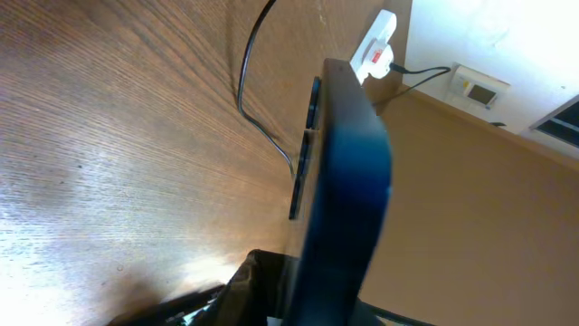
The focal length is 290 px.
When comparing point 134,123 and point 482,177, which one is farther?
point 482,177

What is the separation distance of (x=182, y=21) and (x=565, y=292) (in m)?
0.998

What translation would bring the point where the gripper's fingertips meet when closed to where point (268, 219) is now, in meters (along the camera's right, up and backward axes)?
(-0.047, -0.088, -0.549)

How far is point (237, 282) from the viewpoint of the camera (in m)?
0.072

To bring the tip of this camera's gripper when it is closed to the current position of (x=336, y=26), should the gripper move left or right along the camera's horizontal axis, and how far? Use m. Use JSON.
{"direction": "right", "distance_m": 0.069}

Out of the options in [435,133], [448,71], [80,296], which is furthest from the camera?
[435,133]

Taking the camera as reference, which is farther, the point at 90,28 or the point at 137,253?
the point at 137,253

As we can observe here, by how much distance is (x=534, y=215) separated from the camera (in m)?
0.774

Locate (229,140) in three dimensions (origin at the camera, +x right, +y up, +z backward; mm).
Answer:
(-75, 28, -363)

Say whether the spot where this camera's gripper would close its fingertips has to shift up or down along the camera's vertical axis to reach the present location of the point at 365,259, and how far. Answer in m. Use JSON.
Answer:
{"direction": "up", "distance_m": 0.018}

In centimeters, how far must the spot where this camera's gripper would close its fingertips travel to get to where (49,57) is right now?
18.6

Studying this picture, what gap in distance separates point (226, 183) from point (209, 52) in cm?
19.6

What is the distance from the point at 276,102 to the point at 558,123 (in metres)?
0.817

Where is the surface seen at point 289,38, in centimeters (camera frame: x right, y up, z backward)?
(0.0, 14.9, -34.8)

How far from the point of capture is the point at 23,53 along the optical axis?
161mm

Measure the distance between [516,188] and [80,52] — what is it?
98.8 centimetres

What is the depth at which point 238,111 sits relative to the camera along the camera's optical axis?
34.5 cm

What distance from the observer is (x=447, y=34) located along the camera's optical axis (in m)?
0.649

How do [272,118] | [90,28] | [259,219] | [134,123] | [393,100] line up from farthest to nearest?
[393,100]
[259,219]
[272,118]
[134,123]
[90,28]

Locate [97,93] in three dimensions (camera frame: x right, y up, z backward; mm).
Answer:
(-135, 49, -204)

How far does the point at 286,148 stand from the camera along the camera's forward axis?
512 mm

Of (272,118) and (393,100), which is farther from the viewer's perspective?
(393,100)

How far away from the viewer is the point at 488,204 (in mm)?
817

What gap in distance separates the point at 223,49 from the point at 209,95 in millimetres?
47

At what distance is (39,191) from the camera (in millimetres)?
208

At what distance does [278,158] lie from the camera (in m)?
0.505

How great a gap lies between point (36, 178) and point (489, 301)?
3.153 ft
